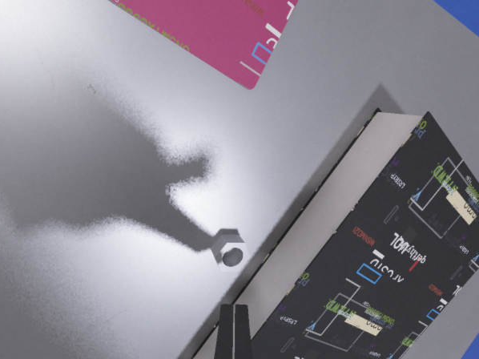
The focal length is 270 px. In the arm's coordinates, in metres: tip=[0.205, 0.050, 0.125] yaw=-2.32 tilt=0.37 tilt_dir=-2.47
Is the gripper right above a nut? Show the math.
Nut: pixel (233, 259)
Going straight down, the gripper lands at: (213, 265)
Error right in the image ≈ 0.012 m
Error up in the image ≈ 0.005 m
Image right, in the arm's axes = (cos(yaw), sin(yaw)) = (cos(-2.32), sin(-2.32)) = (-0.681, -0.732)
Image up, in the arm's axes = (-sin(yaw), cos(yaw)) = (0.732, -0.681)
Move = error right × image right + error up × image up = 0.012 × (-0.681, -0.732) + 0.005 × (0.732, -0.681) = (-0.005, -0.012) m
Goal = tip + move = (0.205, 0.050) + (-0.005, -0.012) = (0.200, 0.038) m
Length of the move = √((-0.005)² + (-0.012)²) = 0.013 m
Lined up (within 0.02 m)? 0.013 < 0.02, so yes
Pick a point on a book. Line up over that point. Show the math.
Book: pixel (361, 261)
Going straight down, the gripper lands at: (213, 265)
Error right in the image ≈ 0.083 m
Error up in the image ≈ 0.006 m
Image right, in the arm's axes = (cos(yaw), sin(yaw)) = (cos(-2.32), sin(-2.32)) = (-0.681, -0.732)
Image up, in the arm's axes = (-sin(yaw), cos(yaw)) = (0.732, -0.681)
Move = error right × image right + error up × image up = 0.083 × (-0.681, -0.732) + 0.006 × (0.732, -0.681) = (-0.052, -0.065) m
Goal = tip + move = (0.205, 0.050) + (-0.052, -0.065) = (0.153, -0.015) m
Length of the move = √((-0.052)² + (-0.065)²) = 0.083 m
Lined up before moving (within 0.02 m)? 0.083 ≥ 0.02, so no
